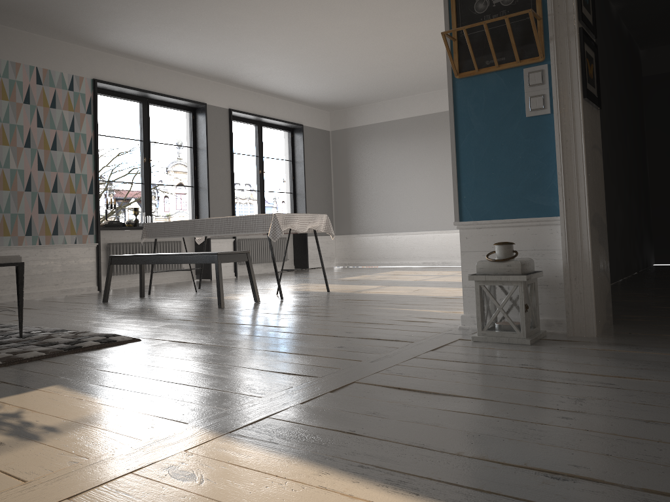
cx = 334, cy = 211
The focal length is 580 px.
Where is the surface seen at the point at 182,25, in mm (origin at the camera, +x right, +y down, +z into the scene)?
(-1708, -2094, 6500)

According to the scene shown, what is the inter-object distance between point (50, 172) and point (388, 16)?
4.24 m

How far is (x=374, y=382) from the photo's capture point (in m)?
2.11

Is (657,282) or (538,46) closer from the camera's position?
(538,46)

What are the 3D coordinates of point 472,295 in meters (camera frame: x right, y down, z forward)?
(0.76, 0.46, 3.20)

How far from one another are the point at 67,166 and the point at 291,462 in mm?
6323

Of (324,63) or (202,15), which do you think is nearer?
(202,15)

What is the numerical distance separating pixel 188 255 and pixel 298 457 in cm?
379

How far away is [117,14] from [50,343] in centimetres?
417

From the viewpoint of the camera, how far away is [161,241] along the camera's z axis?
26.7 feet

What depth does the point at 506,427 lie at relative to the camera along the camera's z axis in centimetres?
156

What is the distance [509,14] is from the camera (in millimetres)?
3098

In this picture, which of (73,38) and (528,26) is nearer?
(528,26)

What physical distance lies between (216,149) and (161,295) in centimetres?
317

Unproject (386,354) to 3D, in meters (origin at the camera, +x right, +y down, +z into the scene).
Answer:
(0.23, 0.64, 2.59)

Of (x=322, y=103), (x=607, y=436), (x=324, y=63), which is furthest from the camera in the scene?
(x=322, y=103)

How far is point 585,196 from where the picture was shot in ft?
9.34

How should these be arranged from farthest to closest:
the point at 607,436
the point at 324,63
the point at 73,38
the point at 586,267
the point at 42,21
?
the point at 324,63 > the point at 73,38 > the point at 42,21 > the point at 586,267 > the point at 607,436

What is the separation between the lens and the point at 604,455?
4.38 feet

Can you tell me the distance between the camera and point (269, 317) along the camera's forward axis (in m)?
4.01

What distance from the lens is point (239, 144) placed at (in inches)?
2086

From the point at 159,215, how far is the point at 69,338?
144ft

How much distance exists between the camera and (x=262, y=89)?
9403 mm
